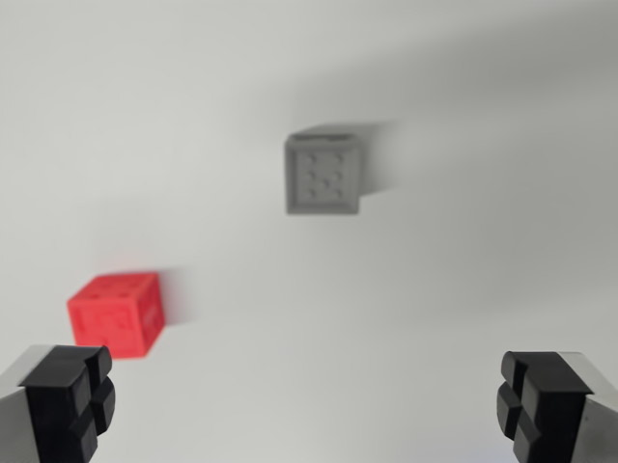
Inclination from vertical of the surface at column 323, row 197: 86 degrees
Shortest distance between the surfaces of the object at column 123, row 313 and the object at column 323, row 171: 14 cm
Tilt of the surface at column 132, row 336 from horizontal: 8 degrees
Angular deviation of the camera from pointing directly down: 16 degrees
